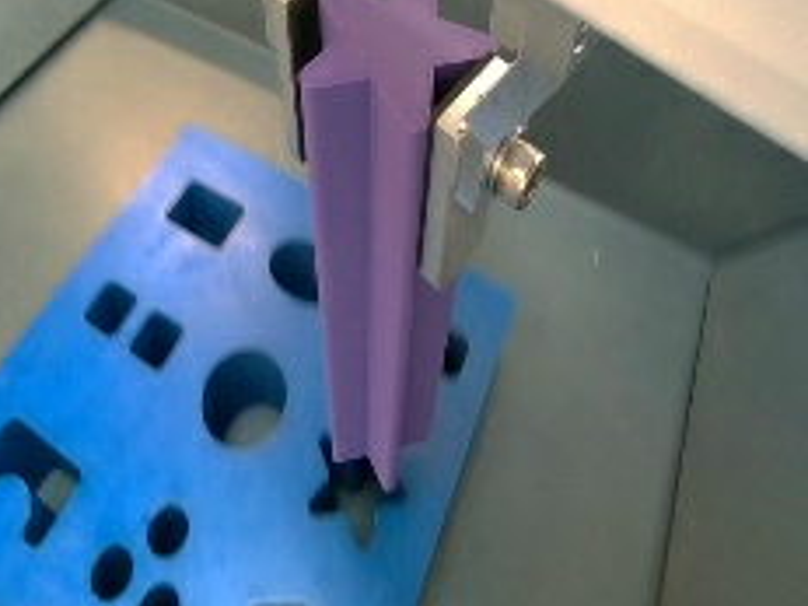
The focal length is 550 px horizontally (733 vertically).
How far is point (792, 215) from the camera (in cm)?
33.6
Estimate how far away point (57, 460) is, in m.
0.291
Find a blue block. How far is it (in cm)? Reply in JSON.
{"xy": [124, 499], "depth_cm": 25.4}
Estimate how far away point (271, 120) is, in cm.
44.3
